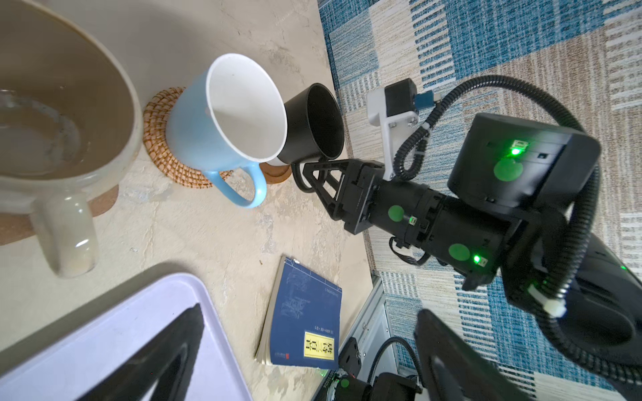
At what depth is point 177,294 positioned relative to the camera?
0.737ft

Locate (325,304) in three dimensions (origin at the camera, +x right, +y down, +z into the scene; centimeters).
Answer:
(3.1, 18.8, 40.6)

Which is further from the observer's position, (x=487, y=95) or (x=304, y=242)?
(x=487, y=95)

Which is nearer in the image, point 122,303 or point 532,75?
point 122,303

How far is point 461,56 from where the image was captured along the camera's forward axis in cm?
44.8

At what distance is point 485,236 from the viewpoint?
18.0 centimetres

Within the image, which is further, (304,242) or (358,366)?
(358,366)

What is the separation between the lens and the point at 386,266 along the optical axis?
64.1 centimetres

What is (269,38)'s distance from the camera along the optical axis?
38.2 cm

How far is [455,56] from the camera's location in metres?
0.45

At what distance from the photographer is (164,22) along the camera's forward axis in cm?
24.7

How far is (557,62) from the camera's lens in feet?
1.23

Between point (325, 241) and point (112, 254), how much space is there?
32.9 cm

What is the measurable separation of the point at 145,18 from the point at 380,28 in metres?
0.48

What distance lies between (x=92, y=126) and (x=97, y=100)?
0.100 ft

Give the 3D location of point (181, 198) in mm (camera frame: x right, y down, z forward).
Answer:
(-137, 5, 242)

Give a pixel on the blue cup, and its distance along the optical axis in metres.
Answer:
(208, 132), 0.169 metres

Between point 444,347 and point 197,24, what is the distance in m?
0.37
